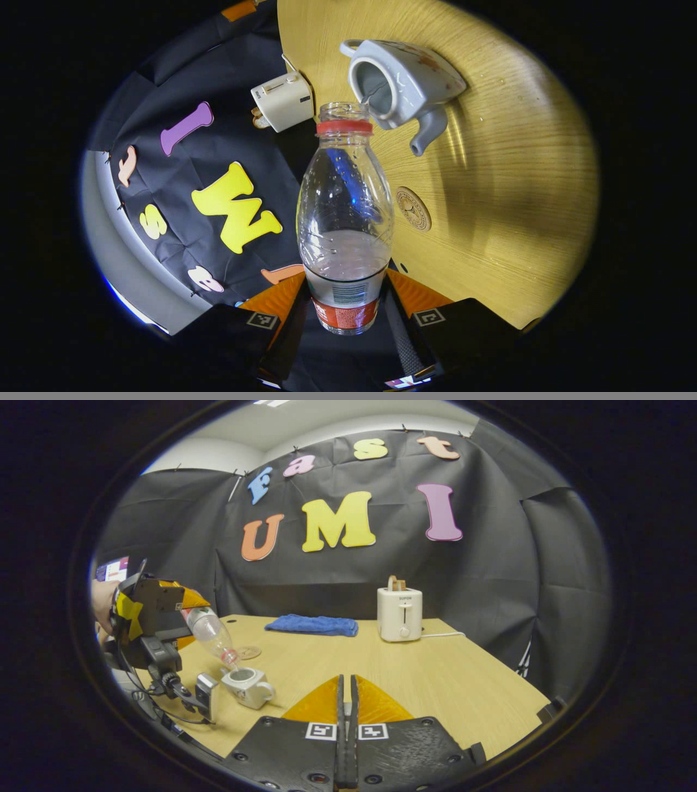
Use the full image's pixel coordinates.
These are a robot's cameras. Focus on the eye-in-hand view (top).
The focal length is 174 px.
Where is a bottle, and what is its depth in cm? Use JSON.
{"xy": [345, 217], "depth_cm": 8.4}
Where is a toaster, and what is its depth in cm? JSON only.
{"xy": [283, 101], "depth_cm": 33.4}
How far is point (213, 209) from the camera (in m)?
0.578
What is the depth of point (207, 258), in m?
0.602
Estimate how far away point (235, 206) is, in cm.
59.9
